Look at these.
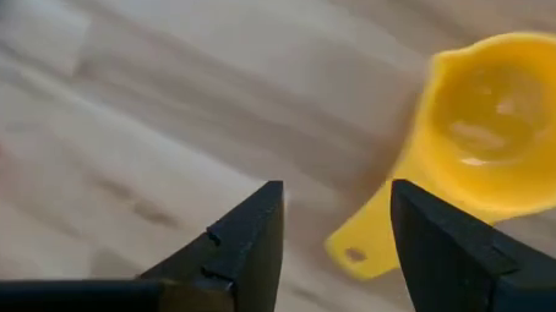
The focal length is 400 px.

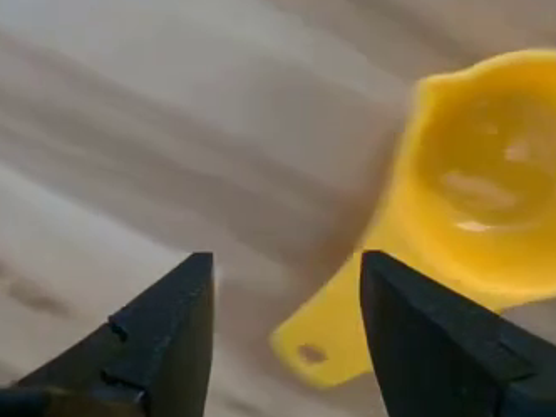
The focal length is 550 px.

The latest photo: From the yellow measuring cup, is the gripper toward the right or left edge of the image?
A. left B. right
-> A
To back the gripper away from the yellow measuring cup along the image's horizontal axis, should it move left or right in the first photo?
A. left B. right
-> A
